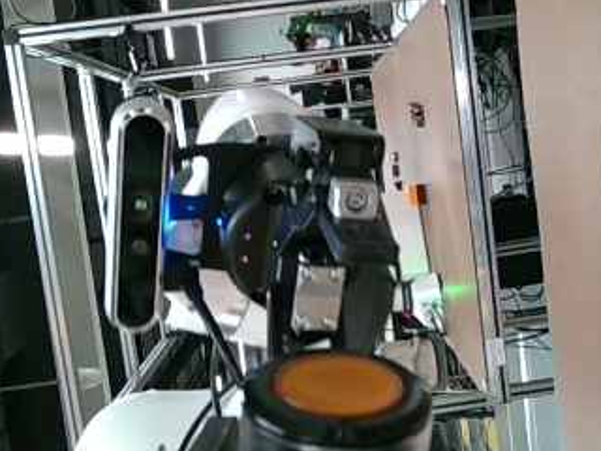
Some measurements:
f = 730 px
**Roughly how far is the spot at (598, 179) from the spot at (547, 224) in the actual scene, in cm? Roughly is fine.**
28 cm

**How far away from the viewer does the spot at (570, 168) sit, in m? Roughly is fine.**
1.13 m

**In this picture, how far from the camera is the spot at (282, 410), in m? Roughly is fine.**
0.13 m

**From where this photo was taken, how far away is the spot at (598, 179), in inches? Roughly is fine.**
40 in

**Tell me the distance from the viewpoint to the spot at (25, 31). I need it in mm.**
2017 mm

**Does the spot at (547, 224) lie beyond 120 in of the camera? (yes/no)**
No

